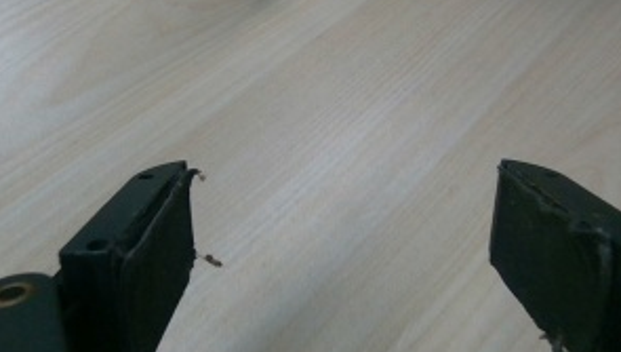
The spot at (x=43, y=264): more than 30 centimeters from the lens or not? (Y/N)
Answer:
N.
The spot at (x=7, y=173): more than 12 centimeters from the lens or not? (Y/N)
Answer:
Y.
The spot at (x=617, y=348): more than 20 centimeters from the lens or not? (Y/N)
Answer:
N.
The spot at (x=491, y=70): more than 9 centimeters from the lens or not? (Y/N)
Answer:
Y.
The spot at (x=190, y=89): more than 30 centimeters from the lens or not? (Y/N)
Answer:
N.
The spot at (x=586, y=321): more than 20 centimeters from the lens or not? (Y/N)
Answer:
N.
